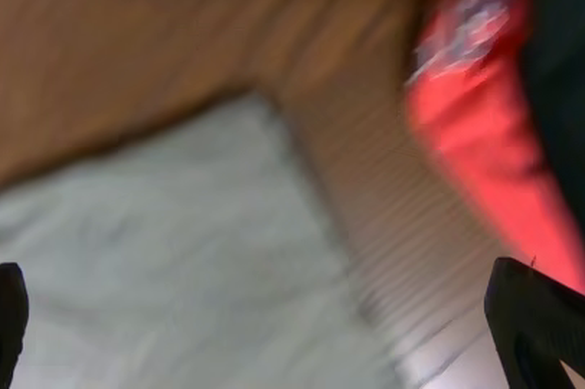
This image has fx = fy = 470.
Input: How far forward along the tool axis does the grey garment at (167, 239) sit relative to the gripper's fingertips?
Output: Approximately 13.0 cm.
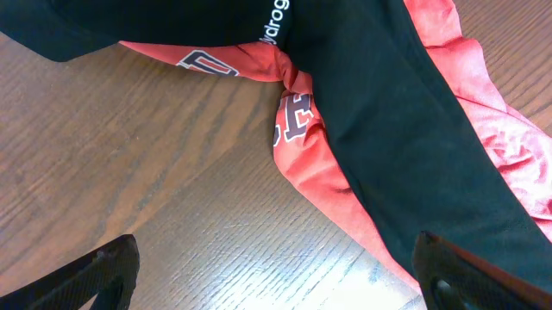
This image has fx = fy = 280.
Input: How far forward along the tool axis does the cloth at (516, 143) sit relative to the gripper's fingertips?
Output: Approximately 16.1 cm.
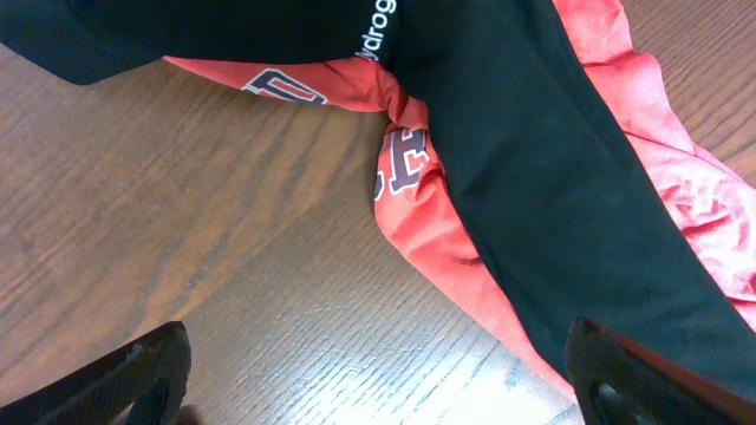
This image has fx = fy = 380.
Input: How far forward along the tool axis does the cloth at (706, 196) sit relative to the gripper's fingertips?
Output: Approximately 16.1 cm.
